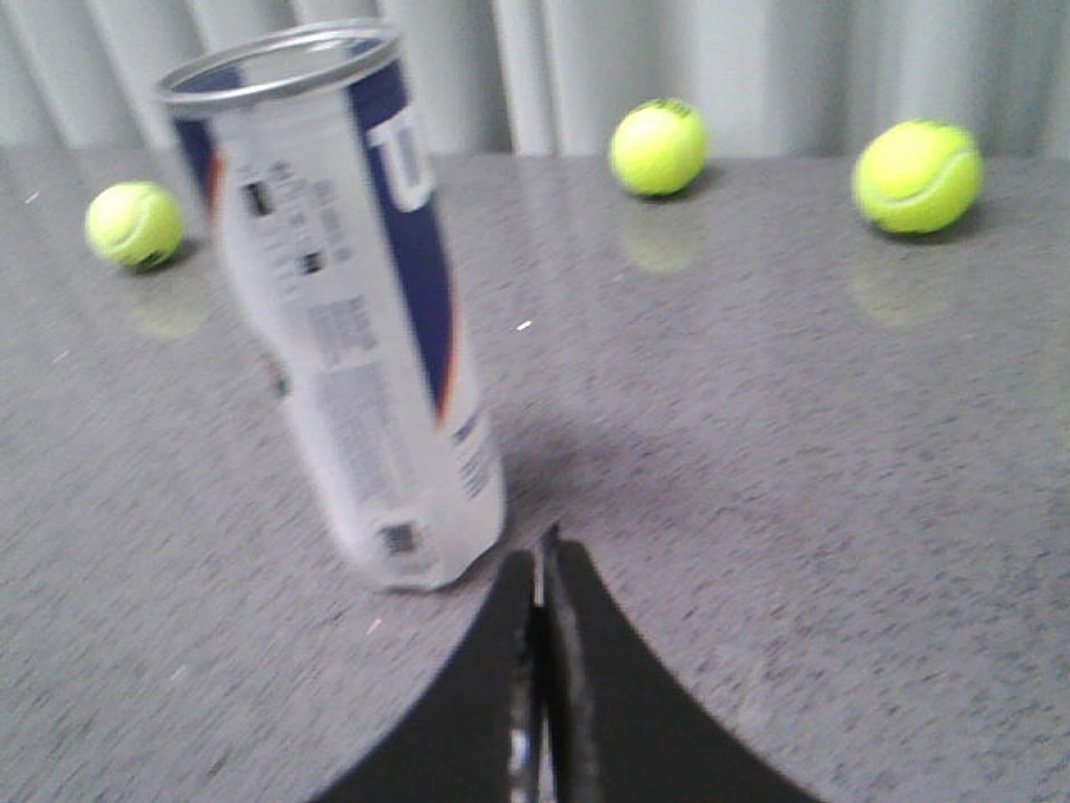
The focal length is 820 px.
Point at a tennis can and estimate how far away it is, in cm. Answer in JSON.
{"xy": [295, 121], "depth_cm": 22.6}
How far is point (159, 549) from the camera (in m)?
0.396
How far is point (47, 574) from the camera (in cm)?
39.4
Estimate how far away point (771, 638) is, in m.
0.300
